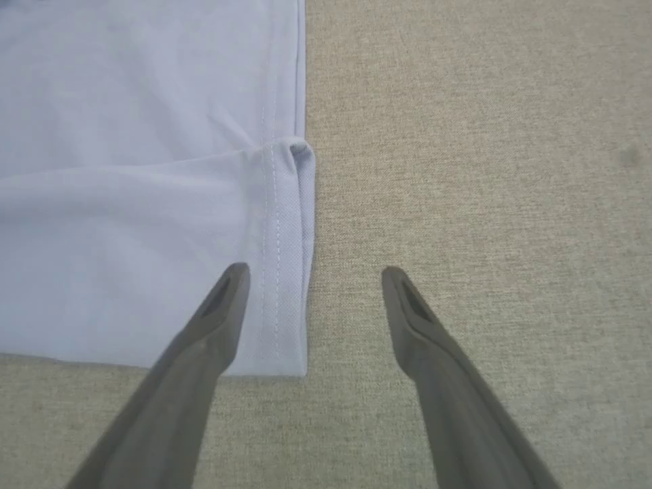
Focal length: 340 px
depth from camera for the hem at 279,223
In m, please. 0.153 metres
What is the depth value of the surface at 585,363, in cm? 13.6 centimetres
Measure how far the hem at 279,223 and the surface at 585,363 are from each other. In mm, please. 136 millimetres
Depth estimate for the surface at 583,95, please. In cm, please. 17.7 centimetres
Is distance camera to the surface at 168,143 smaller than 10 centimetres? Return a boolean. False
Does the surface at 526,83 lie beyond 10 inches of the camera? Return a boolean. False
